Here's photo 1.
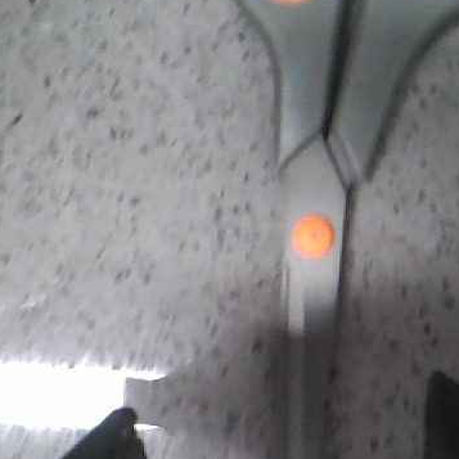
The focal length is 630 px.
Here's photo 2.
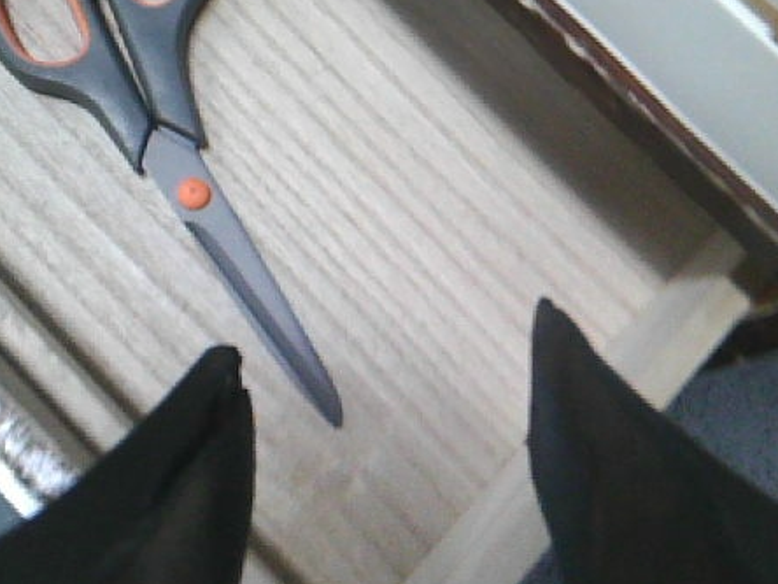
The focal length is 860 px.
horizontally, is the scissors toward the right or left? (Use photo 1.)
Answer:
Right.
